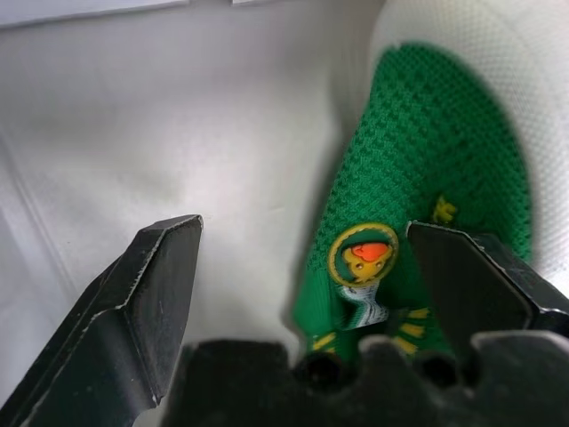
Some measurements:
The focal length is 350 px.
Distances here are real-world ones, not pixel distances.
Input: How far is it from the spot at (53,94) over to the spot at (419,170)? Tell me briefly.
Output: Roughly 0.111 meters in a straight line.
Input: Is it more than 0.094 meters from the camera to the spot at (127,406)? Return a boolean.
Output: false
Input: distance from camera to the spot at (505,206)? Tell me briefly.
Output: Around 0.085 meters.
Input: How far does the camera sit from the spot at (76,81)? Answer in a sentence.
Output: Its depth is about 0.105 meters.
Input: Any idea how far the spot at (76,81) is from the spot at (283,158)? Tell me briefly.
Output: About 0.071 meters, straight-line.
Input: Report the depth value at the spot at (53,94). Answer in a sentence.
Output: The camera is 0.103 meters from the spot at (53,94).
